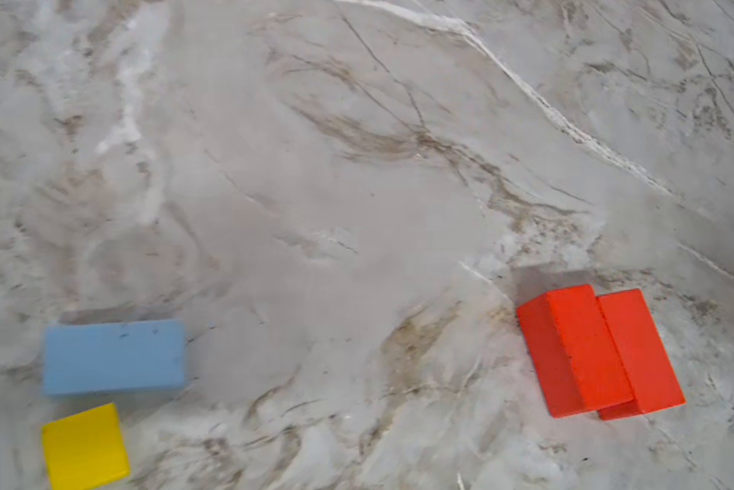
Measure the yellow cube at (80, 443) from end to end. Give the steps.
Physical size ≈ 3.0 cm
Edges: (72, 416), (95, 488)
Apparent size = sqrt((95 - 72)^2 + (488 - 416)^2) = 76 px
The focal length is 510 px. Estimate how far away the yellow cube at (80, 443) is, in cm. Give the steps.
Depth = focal length * physical size / apparent size = 510 * 3.0 / 76 = 20.1 cm
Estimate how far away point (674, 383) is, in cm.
26.9
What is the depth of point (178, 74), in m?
0.303
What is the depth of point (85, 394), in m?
0.231
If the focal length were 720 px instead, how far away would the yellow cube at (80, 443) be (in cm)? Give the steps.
Depth = focal length * physical size / apparent size = 720 * 3.0 / 76 = 28.4 cm
